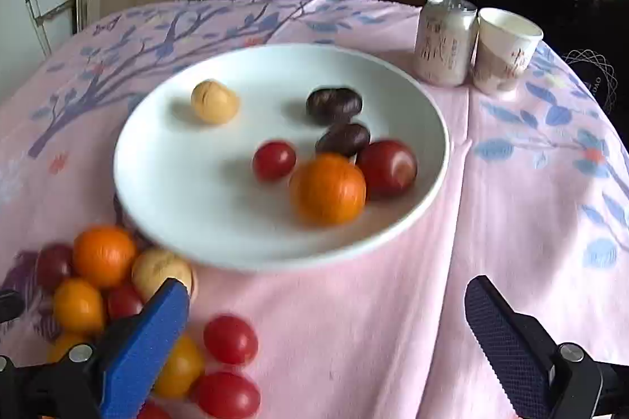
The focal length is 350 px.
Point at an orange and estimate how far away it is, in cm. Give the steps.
Location: (329, 188)
Endpoints: (324, 153), (333, 226)
Apparent size = √((333 − 324)² + (226 − 153)²) = 74 px
True size ≈ 4.3 cm
Distance = focal length × true size ÷ apparent size = 350 × 4.3 ÷ 74 = 20.3 cm
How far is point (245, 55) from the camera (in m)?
0.33
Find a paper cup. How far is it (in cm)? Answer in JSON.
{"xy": [506, 50], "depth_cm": 29.8}
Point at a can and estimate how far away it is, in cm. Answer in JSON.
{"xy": [444, 39], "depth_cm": 31.7}
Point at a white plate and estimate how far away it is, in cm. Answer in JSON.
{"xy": [191, 205], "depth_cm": 23.2}
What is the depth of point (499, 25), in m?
0.31
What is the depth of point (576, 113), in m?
0.31
